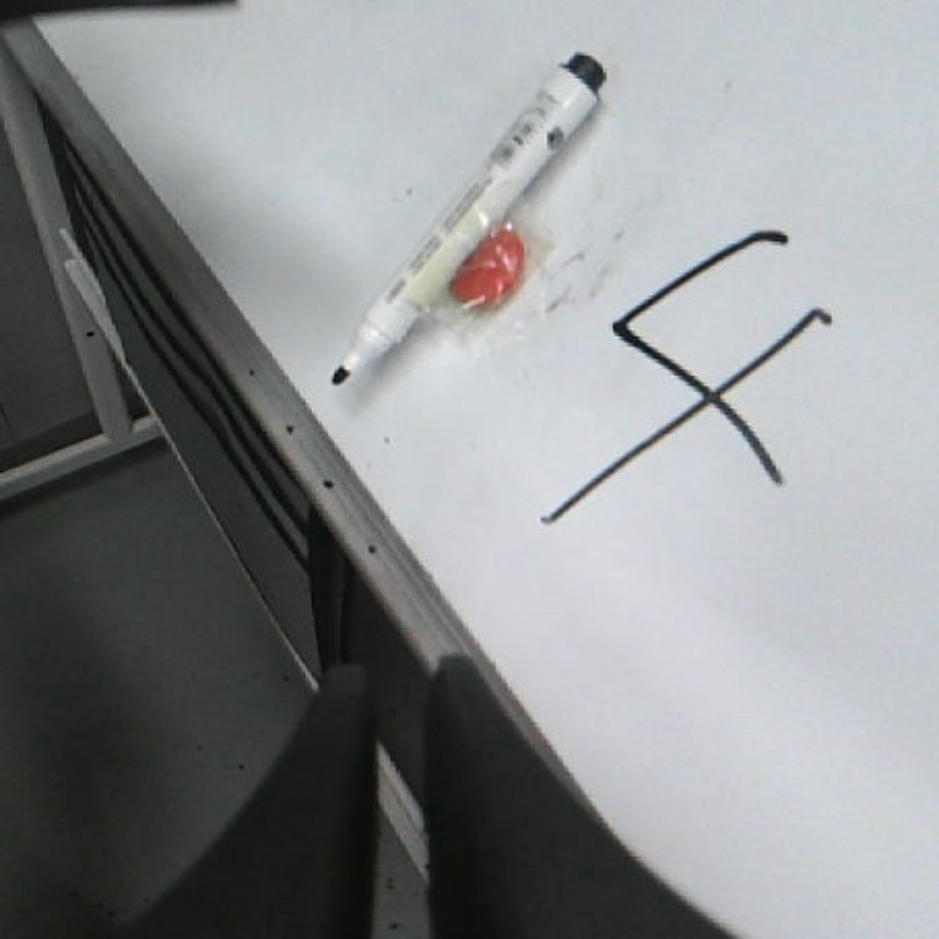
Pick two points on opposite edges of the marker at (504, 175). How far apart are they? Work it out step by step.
True size ≈ 12.9 cm
Endpoints: (336, 383), (597, 62)
Size in pixels = √((597 − 336)² + (383 − 62)²) = 414 px
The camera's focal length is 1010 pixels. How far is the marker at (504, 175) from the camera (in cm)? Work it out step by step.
Depth = focal length × true size ÷ size in pixels = 1010 × 12.9 ÷ 414 = 31.5 cm
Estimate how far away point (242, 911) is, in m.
0.07
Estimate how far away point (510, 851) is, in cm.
7.5
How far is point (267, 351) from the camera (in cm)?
39.7
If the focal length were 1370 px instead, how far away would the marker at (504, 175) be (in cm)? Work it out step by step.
Depth = focal length × true size ÷ size in pixels = 1370 × 12.9 ÷ 414 = 42.7 cm
